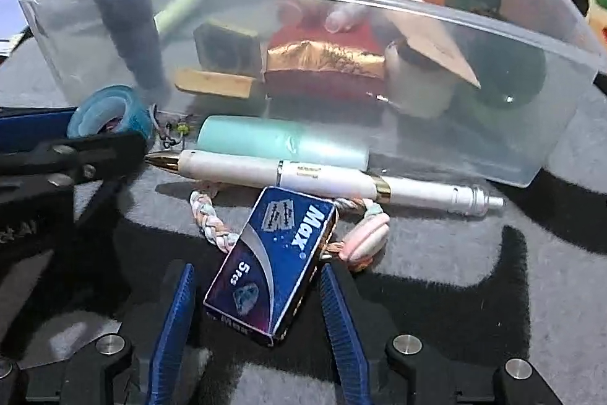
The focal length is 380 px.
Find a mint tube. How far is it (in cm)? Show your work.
Location: (279, 142)
Edges: (200, 130), (368, 151)
Apparent size = sqrt((368 - 200)^2 + (151 - 130)^2) = 169 px
True size: about 7.0 cm
Depth = focal length * true size / apparent size = 380 * 7.0 / 169 = 15.7 cm
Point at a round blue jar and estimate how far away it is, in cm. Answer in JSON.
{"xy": [111, 113], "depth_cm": 17.3}
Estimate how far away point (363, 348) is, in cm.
7.6
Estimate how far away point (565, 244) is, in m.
0.120
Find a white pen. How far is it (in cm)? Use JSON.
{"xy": [323, 175], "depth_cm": 13.5}
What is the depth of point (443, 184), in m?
0.132
